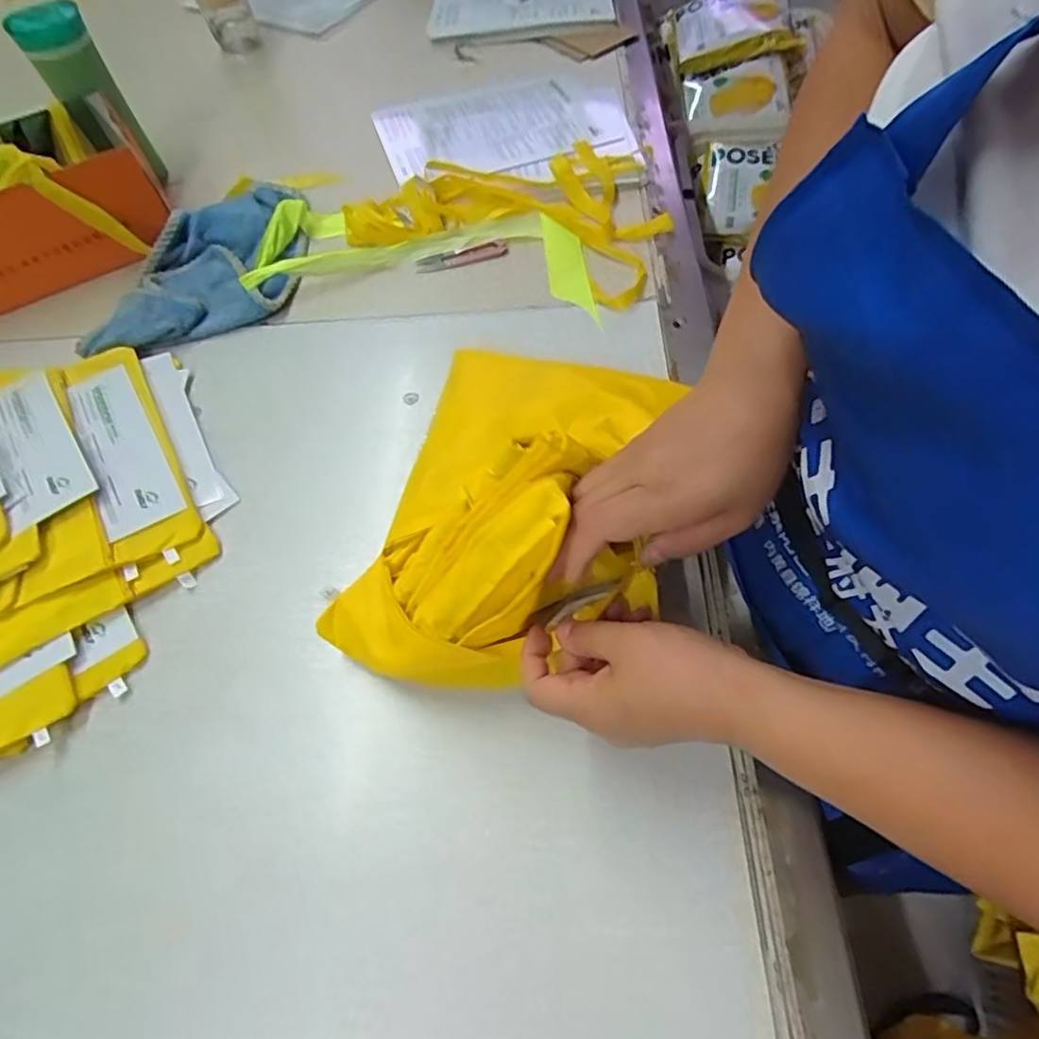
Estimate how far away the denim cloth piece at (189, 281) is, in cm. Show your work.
Edges: (78, 354), (298, 278)
Actual size ~ 26.3 cm
Apparent size = sqrt((298 - 78)**2 + (354 - 278)**2) = 233 px
Focal length ~ 610 px
Distance = focal length * actual size / apparent size = 610 * 26.3 / 233 = 68.9 cm
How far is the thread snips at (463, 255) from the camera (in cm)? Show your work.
Edges: (416, 270), (508, 246)
Actual size ~ 10.9 cm
Apparent size = sqrt((508 - 416)**2 + (270 - 246)**2) = 95 px
Distance = focal length * actual size / apparent size = 610 * 10.9 / 95 = 70.0 cm
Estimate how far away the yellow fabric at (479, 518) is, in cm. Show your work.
Edges: (322, 613), (658, 611)
Actual size ~ 22.8 cm
Apparent size = sqrt((658 - 322)**2 + (613 - 611)**2) = 336 px
Distance = focal length * actual size / apparent size = 610 * 22.8 / 336 = 41.4 cm
